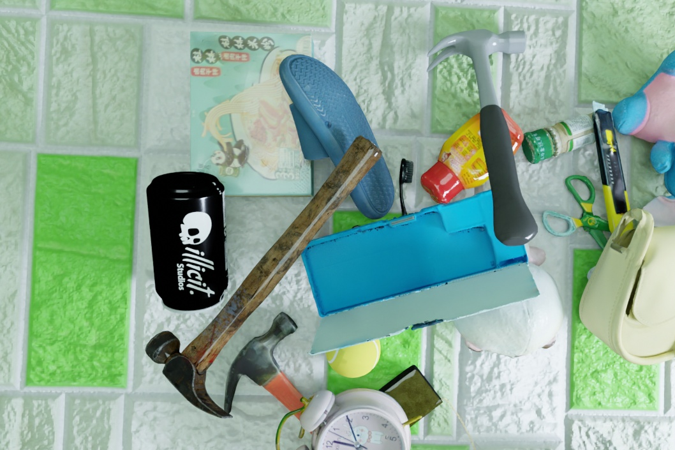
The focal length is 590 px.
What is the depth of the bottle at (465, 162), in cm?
72.2
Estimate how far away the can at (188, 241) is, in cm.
65.8
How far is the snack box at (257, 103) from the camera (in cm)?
70.4
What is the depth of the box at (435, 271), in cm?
62.1
